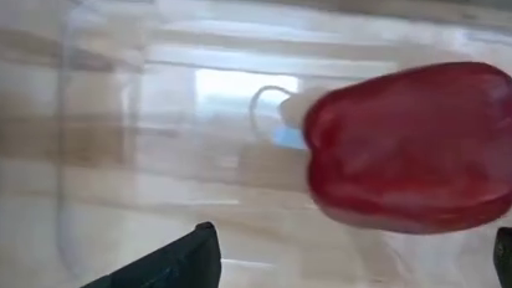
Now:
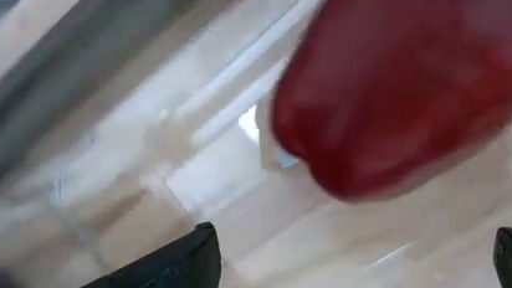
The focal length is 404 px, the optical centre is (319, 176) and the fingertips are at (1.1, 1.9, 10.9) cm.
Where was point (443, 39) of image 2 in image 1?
[462, 155]
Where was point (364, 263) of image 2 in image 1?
[264, 252]
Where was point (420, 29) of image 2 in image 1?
[454, 139]
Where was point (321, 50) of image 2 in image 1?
[386, 98]
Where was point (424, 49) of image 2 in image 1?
[448, 152]
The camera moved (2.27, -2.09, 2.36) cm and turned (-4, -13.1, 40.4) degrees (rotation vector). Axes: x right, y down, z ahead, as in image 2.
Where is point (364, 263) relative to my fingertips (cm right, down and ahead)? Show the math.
In image 1: (264, 252)
Lens distortion: small
With the camera's turn undone = (264, 252) rotated by (4, 13.1, -40.4) degrees = (402, 212)
Parallax in y = 212 - 263 = -51 px
Pixels from centre = 212 - 176 = 36 px
Depth = (focal length · move down - pixels from centre · move ahead) / parallax = (404 · (-2.09) - 36 · 2.36) / (-51) = (-844.36 - 84.96) / (-51) = -929.32 / (-51) = 18.2 cm
Right of the camera = (x - centre x) · depth / focal length = (364 - 319) · 18.2 / 404 = 2.0 cm
Down from the camera = (y - centre y) · depth / focal length = (263 - 176) · 18.2 / 404 = 3.9 cm
From the fingertips = (right, down, depth) - fingertips = (2.0, 3.9, 18.2) - (1.1, 1.9, 10.9) = (0.9, 2.0, 7.3) cm
Between the fingers? no
